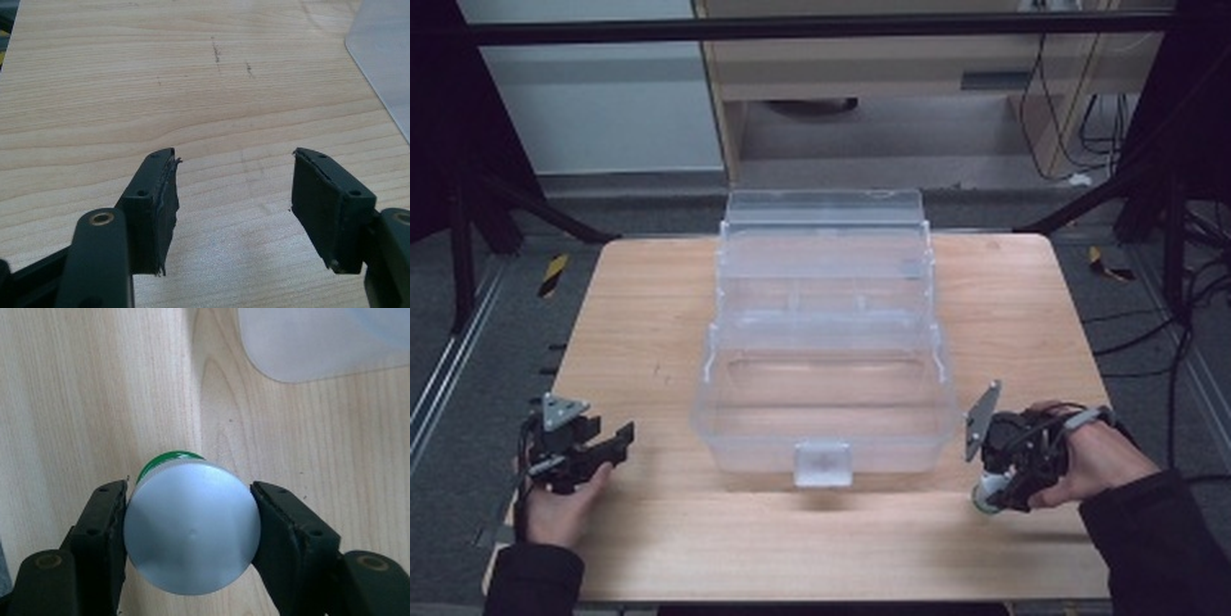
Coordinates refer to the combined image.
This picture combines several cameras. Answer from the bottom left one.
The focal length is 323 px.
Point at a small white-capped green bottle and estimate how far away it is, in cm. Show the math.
Location: (191, 527)
Opposite edges: (161, 589), (221, 468)
Apparent size = sqrt((221 - 161)^2 + (589 - 468)^2) = 135 px
Real size: about 3.8 cm
Distance from the camera = focal length * real size / apparent size = 323 * 3.8 / 135 = 9.1 cm
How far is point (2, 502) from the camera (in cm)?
18.2
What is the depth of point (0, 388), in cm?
17.2
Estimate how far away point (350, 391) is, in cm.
17.6
